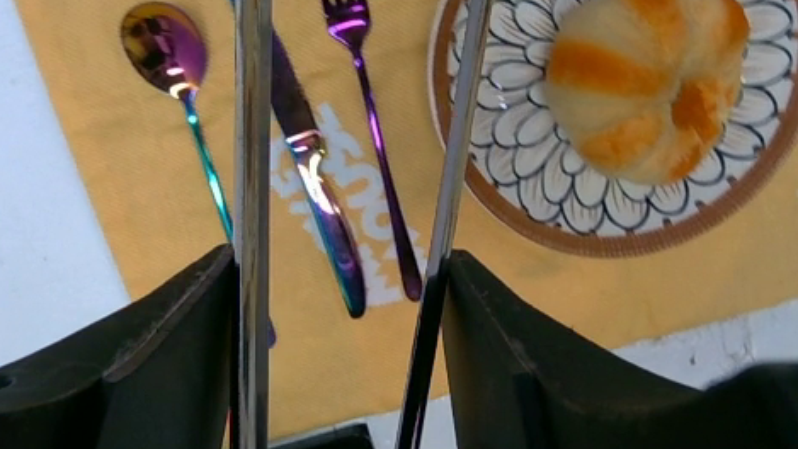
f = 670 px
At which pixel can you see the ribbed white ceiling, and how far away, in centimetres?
Not in view.
